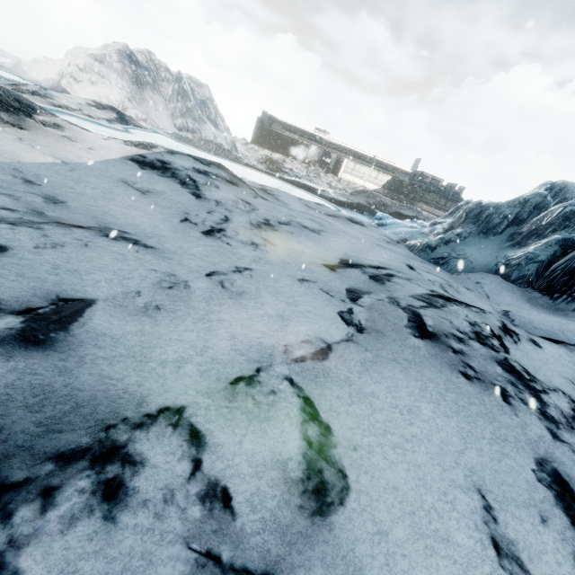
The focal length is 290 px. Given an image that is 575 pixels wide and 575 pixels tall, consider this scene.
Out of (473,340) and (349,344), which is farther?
(473,340)

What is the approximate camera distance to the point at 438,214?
140ft

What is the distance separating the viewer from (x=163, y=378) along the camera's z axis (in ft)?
7.39

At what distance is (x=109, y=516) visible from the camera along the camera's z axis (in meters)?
1.34

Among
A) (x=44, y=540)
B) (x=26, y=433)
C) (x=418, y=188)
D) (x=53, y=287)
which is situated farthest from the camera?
(x=418, y=188)

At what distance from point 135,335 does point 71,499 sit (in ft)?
4.53

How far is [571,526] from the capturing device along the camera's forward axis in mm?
2377

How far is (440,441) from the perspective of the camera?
284 centimetres

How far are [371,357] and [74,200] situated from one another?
5578 millimetres

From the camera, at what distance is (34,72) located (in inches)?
902

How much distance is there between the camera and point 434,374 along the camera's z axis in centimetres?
380

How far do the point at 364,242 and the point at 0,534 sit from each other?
11052 mm

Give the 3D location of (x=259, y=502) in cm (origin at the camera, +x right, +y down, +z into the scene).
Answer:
(-17, 128, 170)

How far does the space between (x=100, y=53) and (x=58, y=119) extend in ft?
69.6

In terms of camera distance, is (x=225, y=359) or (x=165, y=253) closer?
(x=225, y=359)

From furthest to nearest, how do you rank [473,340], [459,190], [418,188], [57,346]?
1. [459,190]
2. [418,188]
3. [473,340]
4. [57,346]

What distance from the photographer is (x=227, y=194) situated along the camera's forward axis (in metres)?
8.88

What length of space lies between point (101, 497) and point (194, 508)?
1.50ft

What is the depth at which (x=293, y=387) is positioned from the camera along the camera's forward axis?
8.77 feet

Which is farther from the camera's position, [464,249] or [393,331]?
[464,249]

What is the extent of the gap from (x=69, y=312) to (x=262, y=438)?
1.91 meters

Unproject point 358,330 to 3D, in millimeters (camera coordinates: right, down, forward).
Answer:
(1010, 611, 4117)

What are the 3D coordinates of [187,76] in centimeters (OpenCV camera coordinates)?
(-1185, -2492, 3400)
